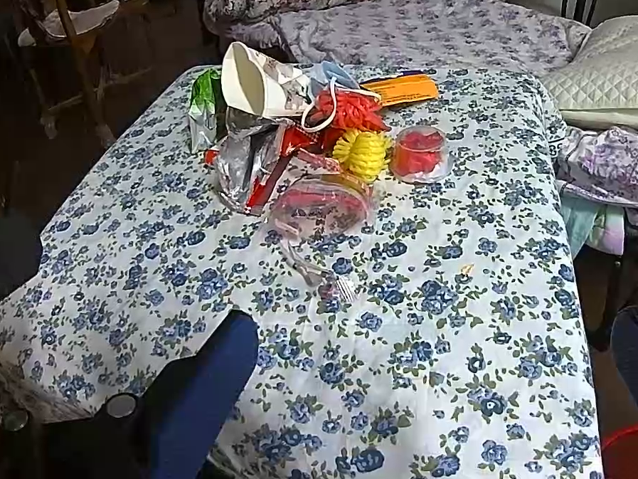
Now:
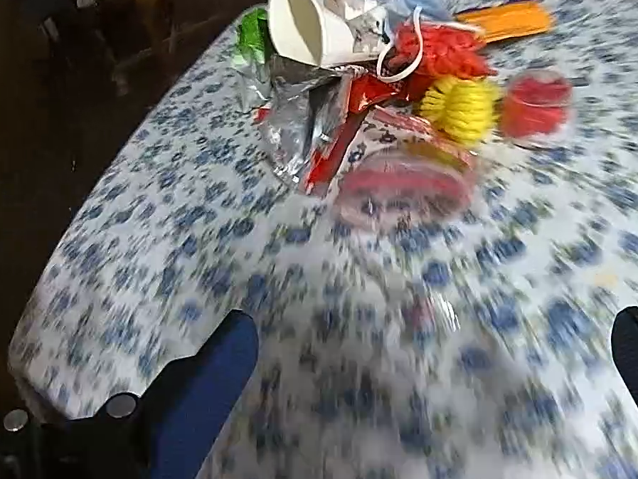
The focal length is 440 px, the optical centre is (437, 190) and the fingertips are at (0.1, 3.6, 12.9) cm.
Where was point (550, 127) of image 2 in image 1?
[428, 168]
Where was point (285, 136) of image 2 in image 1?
[231, 169]
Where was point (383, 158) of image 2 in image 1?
[304, 187]
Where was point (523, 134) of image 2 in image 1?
[408, 173]
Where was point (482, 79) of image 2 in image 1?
[379, 132]
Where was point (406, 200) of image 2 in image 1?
[321, 217]
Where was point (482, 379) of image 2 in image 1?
[377, 332]
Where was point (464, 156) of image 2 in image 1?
[363, 186]
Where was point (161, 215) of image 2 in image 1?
[125, 228]
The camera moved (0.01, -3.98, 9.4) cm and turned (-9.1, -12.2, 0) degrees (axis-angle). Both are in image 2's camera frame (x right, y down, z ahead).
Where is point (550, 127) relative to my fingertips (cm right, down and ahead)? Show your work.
Match in image 1: (428, 168)
Lens distortion: small
Without the rotation = (428, 168) rotated by (9.1, 12.2, 0) degrees = (524, 95)
Parallax in y = 95 - 127 = -32 px
Pixels from centre = 95 - 190 = -95 px
Depth = (focal length * move down - pixels from centre * move ahead) / parallax = (440 * (-3.98) - (-95) * 9.4) / (-32) = (-1751.2 - (-893)) / (-32) = -858.2 / (-32) = 26.8 cm
Right of the camera ≈ 7.1 cm
Down from the camera ≈ -4.0 cm
From the fingertips = (right, down, depth) - fingertips = (7.1, -4.0, 26.8) - (0.1, 3.6, 12.9) = (7.0, -7.6, 13.9) cm
Between the fingers? no
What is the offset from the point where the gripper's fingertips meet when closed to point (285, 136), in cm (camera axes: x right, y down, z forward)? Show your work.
Match in image 1: (231, 169)
Lens distortion: too large to triangulate
Depth ≈ 25.9 cm
Right of the camera ≈ -9.4 cm
Down from the camera ≈ -3.4 cm
From the fingertips = (right, down, depth) - fingertips = (-9.4, -3.4, 25.9) - (0.1, 3.6, 12.9) = (-9.5, -7.0, 13.0) cm
Between the fingers? no
